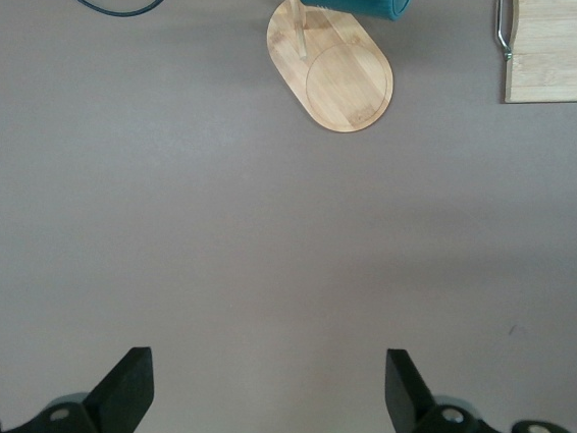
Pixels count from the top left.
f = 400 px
pixel (558, 315) depth	624 mm.
pixel (259, 315) depth	652 mm.
pixel (285, 416) depth	672 mm.
pixel (411, 227) depth	620 mm.
pixel (527, 66) depth	565 mm.
pixel (292, 124) depth	610 mm.
